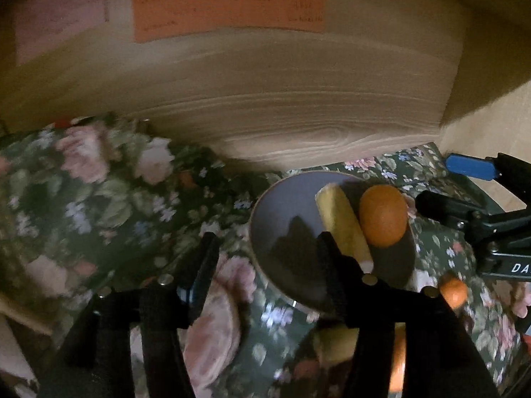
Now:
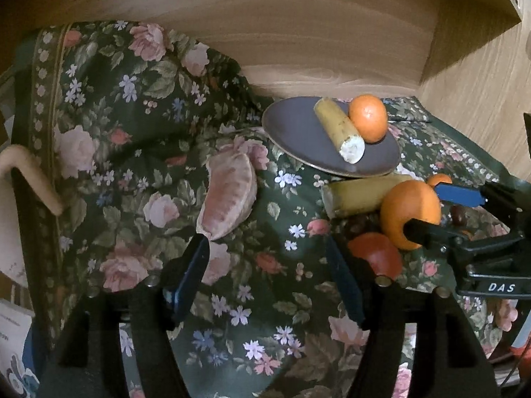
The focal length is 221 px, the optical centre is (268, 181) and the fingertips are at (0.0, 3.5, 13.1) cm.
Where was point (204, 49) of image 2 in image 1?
[163, 145]
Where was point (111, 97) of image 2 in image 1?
[63, 228]
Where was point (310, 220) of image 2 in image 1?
[297, 362]
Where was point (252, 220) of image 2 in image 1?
[236, 364]
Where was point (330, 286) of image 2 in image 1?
out of view
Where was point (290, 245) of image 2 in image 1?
[273, 393]
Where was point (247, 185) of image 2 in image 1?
[228, 340]
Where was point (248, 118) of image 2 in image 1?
[236, 207]
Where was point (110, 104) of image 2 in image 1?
[65, 236]
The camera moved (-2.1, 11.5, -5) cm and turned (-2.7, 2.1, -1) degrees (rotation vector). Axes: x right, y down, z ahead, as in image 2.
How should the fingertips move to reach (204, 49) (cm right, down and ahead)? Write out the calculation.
Match in image 1: (163, 145)
Lens distortion: too large to triangulate
Estimated depth ≈ 21.8 cm
Right of the camera ≈ -7.5 cm
Down from the camera ≈ -15.5 cm
Offset = (right, down, depth) - fingertips = (-7.5, -15.5, 21.8) - (0.0, 3.5, 13.1) = (-7.5, -19.0, 8.7) cm
Between the fingers? no
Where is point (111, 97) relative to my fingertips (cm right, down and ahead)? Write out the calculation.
Match in image 1: (63, 228)
Lens distortion: too large to triangulate
Estimated depth ≈ 16.6 cm
Right of the camera ≈ -15.5 cm
Down from the camera ≈ -8.3 cm
Offset = (right, down, depth) - fingertips = (-15.5, -8.3, 16.6) - (0.0, 3.5, 13.1) = (-15.5, -11.8, 3.5) cm
Between the fingers? no
